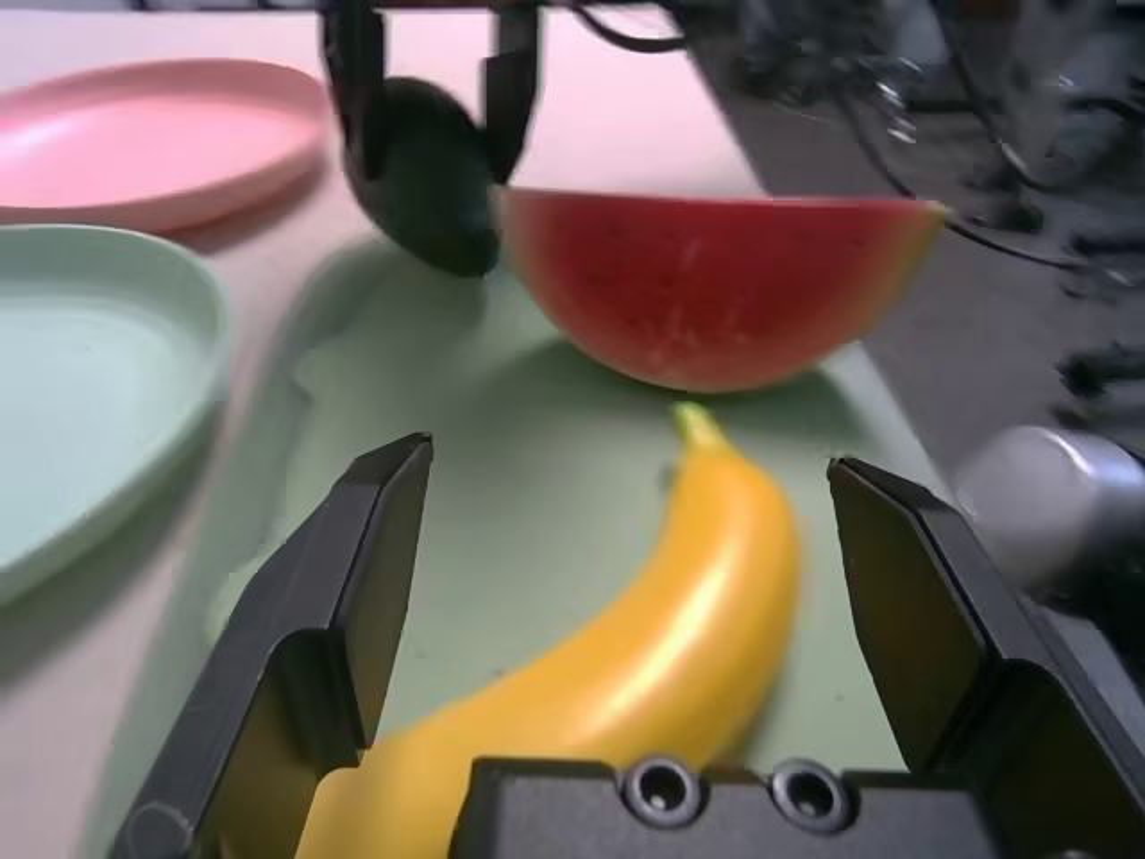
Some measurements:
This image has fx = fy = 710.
Taking its longest dimension, the watermelon wedge measures about 11.7 centimetres.
Measured from the camera, the watermelon wedge is 21.9 centimetres away.
